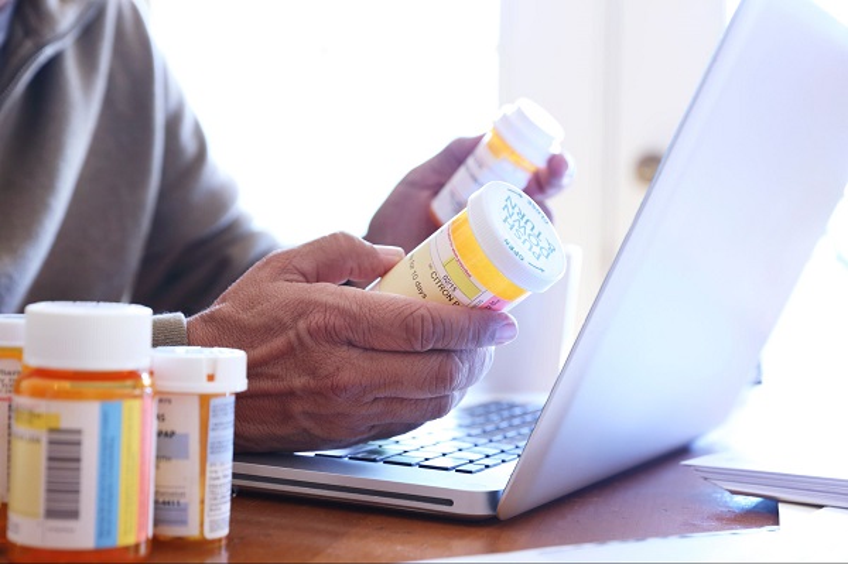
1. Quick check: the prescription label at 81,472 wider than 10cm?
No
2. Along whichever side is longest, how long is the pill bottle on table at 195,440? Roughly is fine.
7cm
3. Looking at this picture, how long is the child-resistant cap at 88,335? Roughly is fine.
4cm
